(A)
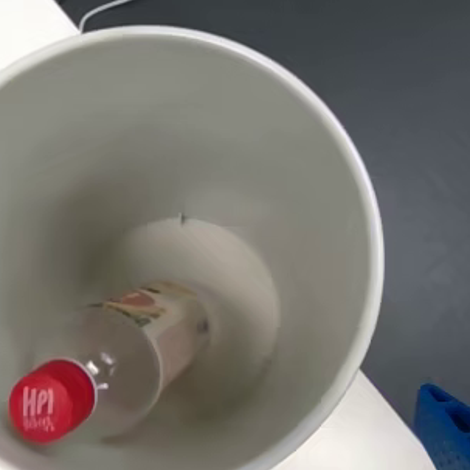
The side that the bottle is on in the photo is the left.
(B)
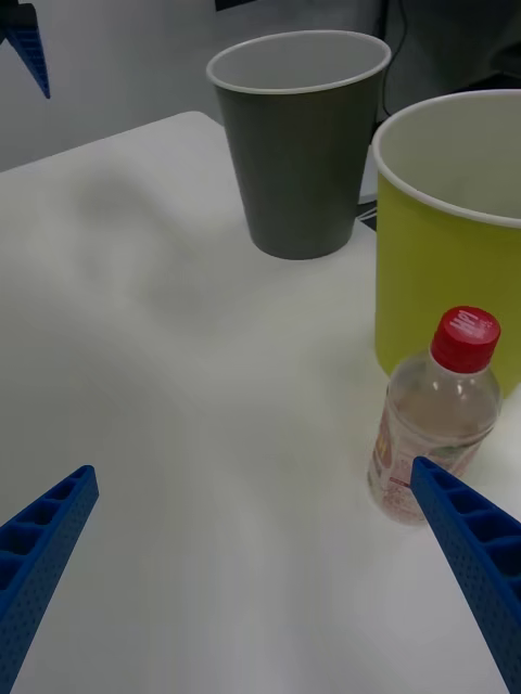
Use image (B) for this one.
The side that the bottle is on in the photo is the right.
